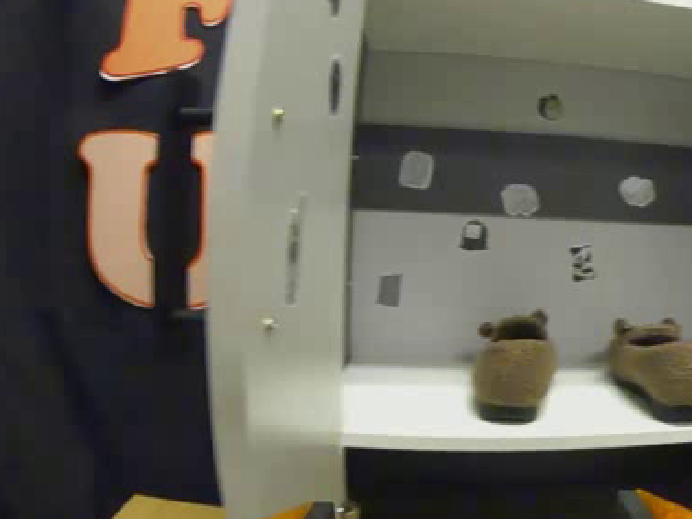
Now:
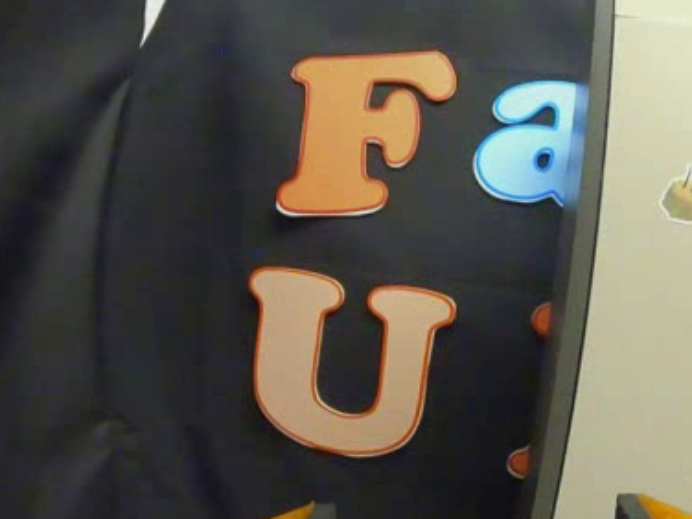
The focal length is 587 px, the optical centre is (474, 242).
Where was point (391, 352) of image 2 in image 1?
[210, 197]
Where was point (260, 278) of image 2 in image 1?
[88, 144]
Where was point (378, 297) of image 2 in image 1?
[196, 145]
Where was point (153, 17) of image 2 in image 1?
out of view
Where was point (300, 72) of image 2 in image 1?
out of view
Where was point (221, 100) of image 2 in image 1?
out of view
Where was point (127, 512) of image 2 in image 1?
out of view
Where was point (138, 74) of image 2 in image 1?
out of view
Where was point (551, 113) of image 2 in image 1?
out of view
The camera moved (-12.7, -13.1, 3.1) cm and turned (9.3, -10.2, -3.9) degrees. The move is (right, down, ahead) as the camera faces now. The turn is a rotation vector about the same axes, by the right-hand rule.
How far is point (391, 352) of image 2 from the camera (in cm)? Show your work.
In image 1: (210, 197)
Lens distortion: too large to triangulate
Depth by eye ~ 86.1 cm
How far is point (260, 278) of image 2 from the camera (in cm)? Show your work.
In image 1: (88, 144)
Lens distortion: too large to triangulate
Depth by eye ~ 87.5 cm
